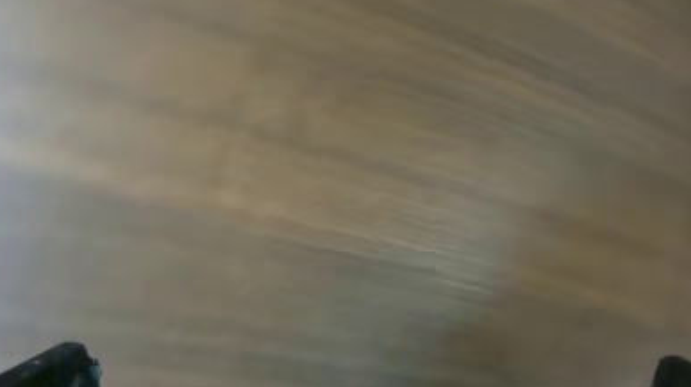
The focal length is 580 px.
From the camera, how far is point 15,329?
286 mm

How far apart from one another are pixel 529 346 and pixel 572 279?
0.059 m

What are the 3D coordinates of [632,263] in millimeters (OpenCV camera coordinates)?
(217, 53, 425)

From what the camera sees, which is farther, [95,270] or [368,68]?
[368,68]

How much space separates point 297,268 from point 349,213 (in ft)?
0.148

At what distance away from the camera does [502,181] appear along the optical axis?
38.9 centimetres

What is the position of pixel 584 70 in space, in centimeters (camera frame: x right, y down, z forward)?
(18.0, -9.3, 42.3)

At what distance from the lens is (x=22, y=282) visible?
288mm

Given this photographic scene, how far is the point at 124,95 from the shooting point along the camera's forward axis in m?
0.310

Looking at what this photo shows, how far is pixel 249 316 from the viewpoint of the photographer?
12.77 inches

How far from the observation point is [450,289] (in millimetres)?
369

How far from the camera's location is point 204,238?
0.319m

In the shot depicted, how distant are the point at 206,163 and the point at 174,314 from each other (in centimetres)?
8.2

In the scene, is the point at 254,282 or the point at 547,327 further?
the point at 547,327

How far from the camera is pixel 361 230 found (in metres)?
0.351

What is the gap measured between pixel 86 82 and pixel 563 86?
1.030ft

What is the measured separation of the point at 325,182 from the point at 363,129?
4.2 centimetres

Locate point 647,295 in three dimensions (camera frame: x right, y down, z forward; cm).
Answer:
(23.0, 7.8, 42.8)

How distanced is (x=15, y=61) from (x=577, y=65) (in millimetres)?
362

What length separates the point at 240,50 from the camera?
333 millimetres

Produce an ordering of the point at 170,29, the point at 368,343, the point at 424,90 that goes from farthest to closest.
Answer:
1. the point at 424,90
2. the point at 368,343
3. the point at 170,29

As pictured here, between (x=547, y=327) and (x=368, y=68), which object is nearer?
(x=368, y=68)

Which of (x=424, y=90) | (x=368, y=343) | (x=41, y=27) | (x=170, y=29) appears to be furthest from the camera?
(x=424, y=90)
